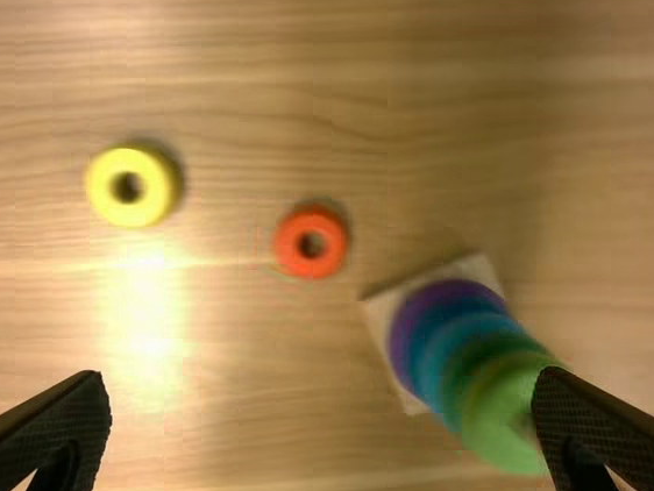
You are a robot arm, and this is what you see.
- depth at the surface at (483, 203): 29 centimeters.
